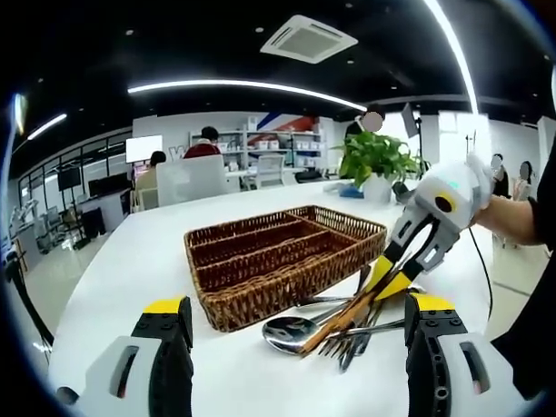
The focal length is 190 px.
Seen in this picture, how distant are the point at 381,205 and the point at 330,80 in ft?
11.066

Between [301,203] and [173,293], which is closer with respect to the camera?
[173,293]

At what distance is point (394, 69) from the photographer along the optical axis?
2.164 meters

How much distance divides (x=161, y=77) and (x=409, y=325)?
3.729 meters

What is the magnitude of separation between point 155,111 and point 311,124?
3.798m

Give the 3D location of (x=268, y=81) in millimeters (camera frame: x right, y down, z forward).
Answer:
(-214, -2358, 3009)

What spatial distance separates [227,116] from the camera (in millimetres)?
3953

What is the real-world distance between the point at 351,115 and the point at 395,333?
543.6 cm

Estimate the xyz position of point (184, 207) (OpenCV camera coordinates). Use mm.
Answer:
(-456, -8, 866)

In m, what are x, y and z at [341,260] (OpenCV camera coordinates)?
(0.090, 0.074, 0.259)

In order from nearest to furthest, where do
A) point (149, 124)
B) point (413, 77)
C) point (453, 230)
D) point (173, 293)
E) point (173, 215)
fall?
point (453, 230) < point (173, 293) < point (173, 215) < point (413, 77) < point (149, 124)

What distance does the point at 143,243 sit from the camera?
0.449 m

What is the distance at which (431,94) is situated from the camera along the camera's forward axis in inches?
101.25

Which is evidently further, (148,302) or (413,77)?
(413,77)

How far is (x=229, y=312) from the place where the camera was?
181mm

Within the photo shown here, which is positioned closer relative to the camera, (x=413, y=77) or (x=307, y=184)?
(x=307, y=184)

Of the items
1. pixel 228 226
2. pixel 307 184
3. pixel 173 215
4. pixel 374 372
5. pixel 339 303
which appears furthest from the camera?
pixel 307 184

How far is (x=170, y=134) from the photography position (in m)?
3.537

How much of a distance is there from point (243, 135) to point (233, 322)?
4.126 meters

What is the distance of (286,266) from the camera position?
31.0 centimetres

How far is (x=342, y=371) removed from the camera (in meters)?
0.125

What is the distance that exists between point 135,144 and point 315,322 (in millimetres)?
3342

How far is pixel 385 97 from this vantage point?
336.9 cm
